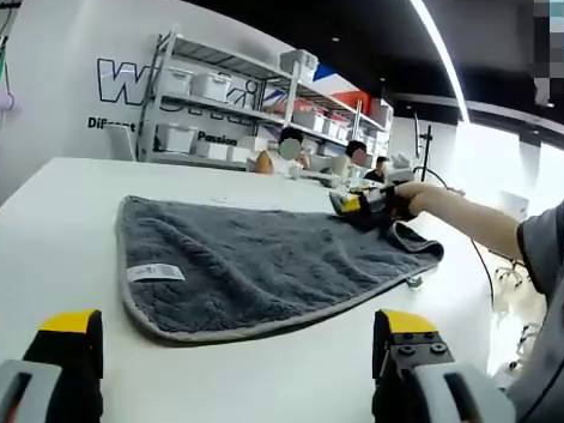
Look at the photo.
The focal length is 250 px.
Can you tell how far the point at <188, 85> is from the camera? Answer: 195.8 centimeters
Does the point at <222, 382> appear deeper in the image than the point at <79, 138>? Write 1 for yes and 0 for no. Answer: 0
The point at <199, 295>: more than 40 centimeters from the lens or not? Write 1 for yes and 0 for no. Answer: 0
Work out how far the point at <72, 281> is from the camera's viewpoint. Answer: 15.8 centimeters
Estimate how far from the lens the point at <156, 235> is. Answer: 28.1 centimeters
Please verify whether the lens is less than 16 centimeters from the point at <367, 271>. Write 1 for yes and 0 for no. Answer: 0
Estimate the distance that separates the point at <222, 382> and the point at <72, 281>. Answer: 15.6 centimeters
